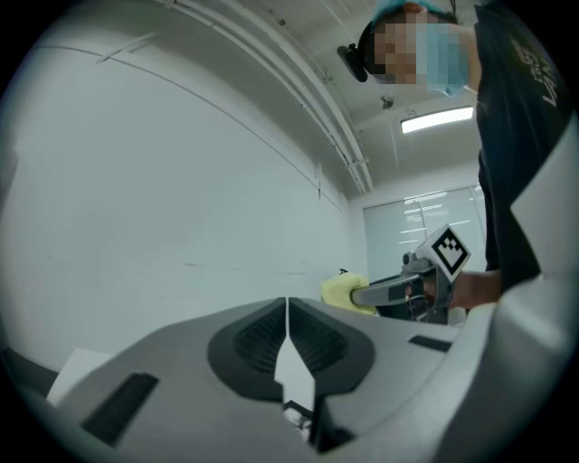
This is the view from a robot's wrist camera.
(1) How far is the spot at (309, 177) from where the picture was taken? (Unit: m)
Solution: That's 1.68 meters.
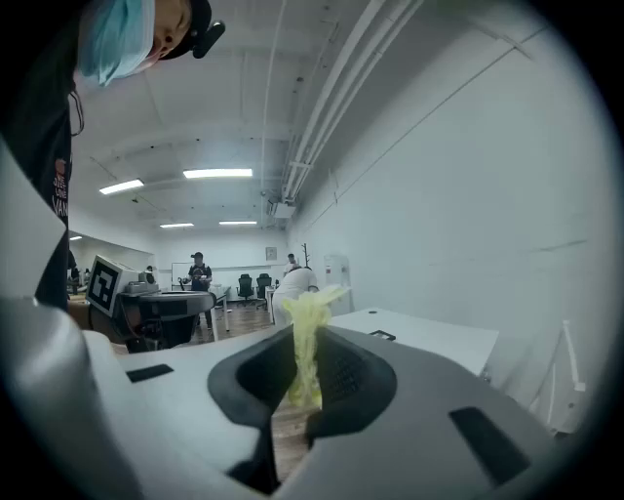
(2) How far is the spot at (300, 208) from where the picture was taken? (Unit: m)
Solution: That's 4.30 meters.
